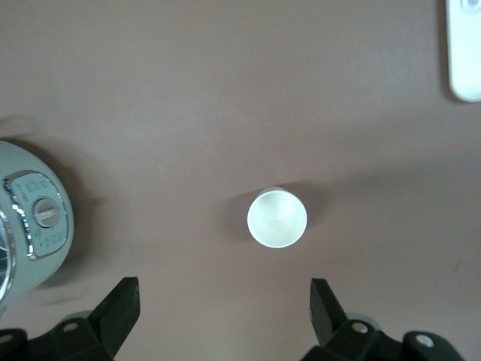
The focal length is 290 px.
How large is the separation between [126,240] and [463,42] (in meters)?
0.584

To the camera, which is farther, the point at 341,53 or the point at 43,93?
the point at 43,93

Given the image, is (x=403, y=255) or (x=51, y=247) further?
(x=403, y=255)

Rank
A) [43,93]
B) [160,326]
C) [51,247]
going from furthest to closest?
[160,326] → [43,93] → [51,247]

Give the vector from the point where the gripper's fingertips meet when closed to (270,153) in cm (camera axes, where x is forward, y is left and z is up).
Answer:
(28.1, -5.2, 10.8)

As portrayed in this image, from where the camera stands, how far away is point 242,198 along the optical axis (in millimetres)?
461

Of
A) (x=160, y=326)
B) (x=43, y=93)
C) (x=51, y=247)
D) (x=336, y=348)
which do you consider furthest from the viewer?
(x=160, y=326)

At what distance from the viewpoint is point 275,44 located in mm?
416

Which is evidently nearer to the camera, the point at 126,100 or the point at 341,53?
the point at 341,53

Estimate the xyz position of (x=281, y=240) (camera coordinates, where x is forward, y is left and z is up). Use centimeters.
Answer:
(38.7, -5.1, -7.5)

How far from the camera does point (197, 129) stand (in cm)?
44.4

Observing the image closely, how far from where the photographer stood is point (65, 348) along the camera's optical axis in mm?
91

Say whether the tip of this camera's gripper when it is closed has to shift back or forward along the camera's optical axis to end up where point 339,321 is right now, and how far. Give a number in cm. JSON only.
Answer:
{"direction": "back", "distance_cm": 5.1}

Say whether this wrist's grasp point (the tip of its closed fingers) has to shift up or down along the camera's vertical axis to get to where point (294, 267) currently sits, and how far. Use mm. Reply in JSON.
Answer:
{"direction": "down", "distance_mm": 75}

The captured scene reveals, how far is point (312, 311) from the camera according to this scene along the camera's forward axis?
0.146 metres

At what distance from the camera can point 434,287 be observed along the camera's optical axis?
1.550 feet

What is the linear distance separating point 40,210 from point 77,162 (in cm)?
10.7

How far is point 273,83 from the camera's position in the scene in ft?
1.397

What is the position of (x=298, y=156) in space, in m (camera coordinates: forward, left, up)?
(0.444, -0.085, 0.041)

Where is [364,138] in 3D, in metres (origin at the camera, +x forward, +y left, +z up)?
(0.434, -0.182, 0.068)

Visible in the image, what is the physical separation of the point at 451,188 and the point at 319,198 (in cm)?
20.0

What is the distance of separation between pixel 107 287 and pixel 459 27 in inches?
26.46

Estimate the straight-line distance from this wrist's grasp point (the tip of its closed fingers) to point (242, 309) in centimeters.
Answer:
36.8

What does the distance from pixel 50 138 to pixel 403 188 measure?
557mm

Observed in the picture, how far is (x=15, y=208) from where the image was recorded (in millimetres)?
358

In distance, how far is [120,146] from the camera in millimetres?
455

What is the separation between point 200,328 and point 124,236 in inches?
8.26
